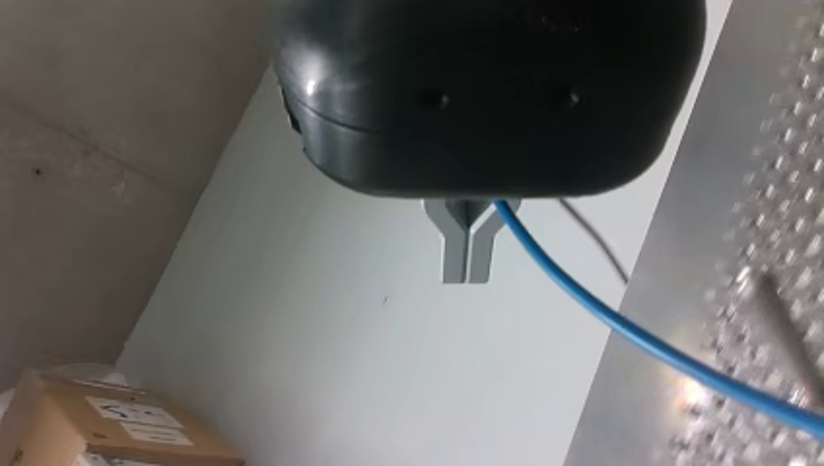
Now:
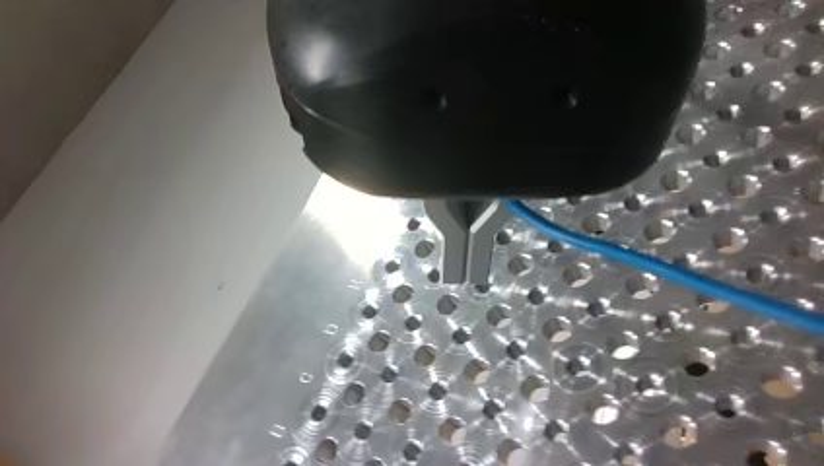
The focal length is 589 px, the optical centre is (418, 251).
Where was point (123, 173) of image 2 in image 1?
[282, 185]
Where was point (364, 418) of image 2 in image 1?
out of view
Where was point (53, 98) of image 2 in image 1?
[211, 115]
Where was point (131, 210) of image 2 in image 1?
[294, 223]
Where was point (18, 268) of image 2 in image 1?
[206, 276]
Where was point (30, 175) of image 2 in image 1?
[201, 187]
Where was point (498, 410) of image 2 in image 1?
out of view
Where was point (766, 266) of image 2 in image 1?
out of view
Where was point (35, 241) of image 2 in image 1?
[217, 251]
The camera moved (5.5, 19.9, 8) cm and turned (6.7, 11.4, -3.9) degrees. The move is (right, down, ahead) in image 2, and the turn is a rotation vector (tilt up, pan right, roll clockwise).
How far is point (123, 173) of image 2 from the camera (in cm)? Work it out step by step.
Same point in image 1: (282, 185)
Lens distortion: small
With the camera's turn undone = (282, 185) rotated by (-6.7, -11.4, 3.9) degrees = (155, 238)
Parallax in y = 238 − 173 = 65 px
Pixels from centre = 238 − 251 = -13 px
Depth = (focal length × move down − pixels from centre × move ahead) ÷ parallax = (589 × 19.9 − (-13) × 8) ÷ 65 = (11721.1 − (-104)) ÷ 65 = 11825.1 ÷ 65 = 181.9 cm
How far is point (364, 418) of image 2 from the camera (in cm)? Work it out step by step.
Same point in image 1: out of view, so can't triangulate
Depth by eye ≈ 19.8 cm
